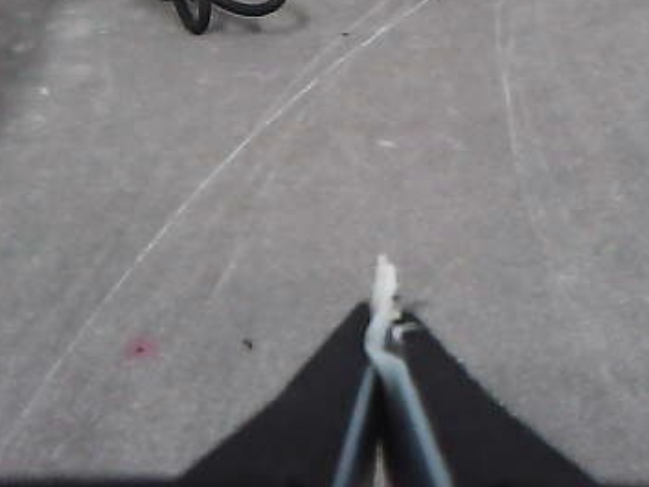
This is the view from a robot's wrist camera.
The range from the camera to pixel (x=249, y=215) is 33.2 cm.
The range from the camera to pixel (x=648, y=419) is 24.5 cm.
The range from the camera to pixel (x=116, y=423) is 25.8 cm.
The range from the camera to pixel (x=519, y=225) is 31.7 cm.
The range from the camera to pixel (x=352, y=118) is 38.5 cm.
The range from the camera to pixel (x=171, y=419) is 25.8 cm.
